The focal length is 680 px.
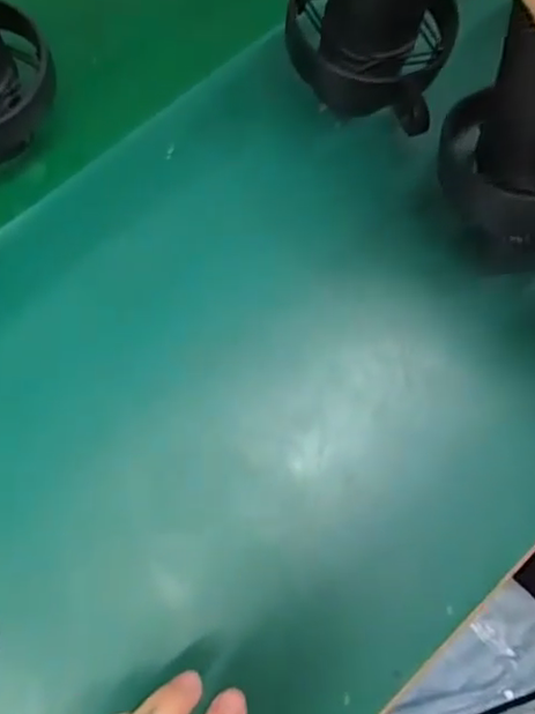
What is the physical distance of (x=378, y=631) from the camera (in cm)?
38.3

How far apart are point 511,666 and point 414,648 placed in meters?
0.100

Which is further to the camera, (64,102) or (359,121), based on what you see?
(64,102)

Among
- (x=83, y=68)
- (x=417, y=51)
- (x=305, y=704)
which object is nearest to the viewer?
(x=305, y=704)

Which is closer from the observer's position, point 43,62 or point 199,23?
point 43,62

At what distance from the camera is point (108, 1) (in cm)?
88.0

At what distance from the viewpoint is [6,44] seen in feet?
1.261

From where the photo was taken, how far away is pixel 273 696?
367mm

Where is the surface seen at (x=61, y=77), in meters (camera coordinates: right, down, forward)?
(-0.284, -0.385, 0.906)

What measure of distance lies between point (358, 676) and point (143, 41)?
0.849 metres

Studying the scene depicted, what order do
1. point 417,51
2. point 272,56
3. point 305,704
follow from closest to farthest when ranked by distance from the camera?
point 305,704 → point 417,51 → point 272,56

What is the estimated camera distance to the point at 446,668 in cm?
43.8

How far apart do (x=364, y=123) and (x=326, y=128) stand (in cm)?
2.5

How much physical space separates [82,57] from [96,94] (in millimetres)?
52

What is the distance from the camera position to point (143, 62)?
3.068ft

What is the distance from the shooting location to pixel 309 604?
396 millimetres

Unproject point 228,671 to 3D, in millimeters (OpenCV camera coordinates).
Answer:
(-22, 166, 372)

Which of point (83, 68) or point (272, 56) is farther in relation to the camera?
point (83, 68)

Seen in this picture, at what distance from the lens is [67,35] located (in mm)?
886

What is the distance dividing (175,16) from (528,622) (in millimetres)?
836

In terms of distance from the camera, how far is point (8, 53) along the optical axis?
389mm

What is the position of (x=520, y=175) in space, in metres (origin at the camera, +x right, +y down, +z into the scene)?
(0.135, -0.098, 0.373)

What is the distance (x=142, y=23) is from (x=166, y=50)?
4.7 cm
